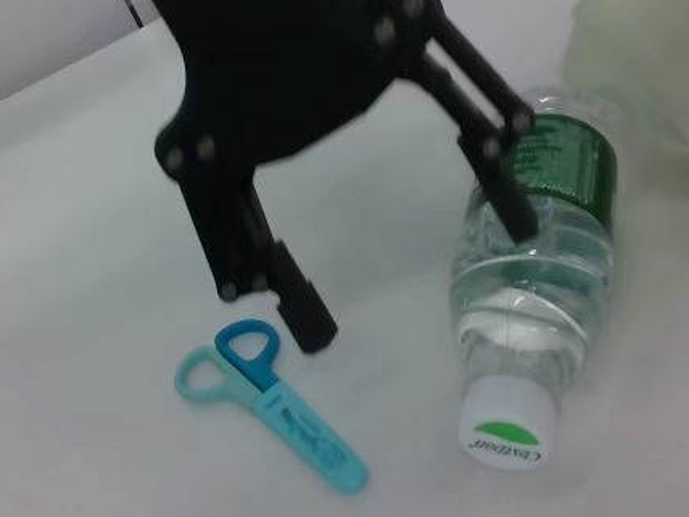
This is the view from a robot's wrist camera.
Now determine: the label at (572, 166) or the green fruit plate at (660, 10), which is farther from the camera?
green fruit plate
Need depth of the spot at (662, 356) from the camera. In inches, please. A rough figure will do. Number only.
15
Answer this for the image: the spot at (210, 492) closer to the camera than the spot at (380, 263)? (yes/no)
Yes.
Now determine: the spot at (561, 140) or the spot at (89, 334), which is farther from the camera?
spot at (89, 334)
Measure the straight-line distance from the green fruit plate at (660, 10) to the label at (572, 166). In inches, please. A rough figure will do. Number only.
6
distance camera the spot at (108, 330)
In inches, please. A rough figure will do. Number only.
20
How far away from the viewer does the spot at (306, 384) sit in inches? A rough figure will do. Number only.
17
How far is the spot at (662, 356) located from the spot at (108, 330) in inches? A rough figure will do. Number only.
11
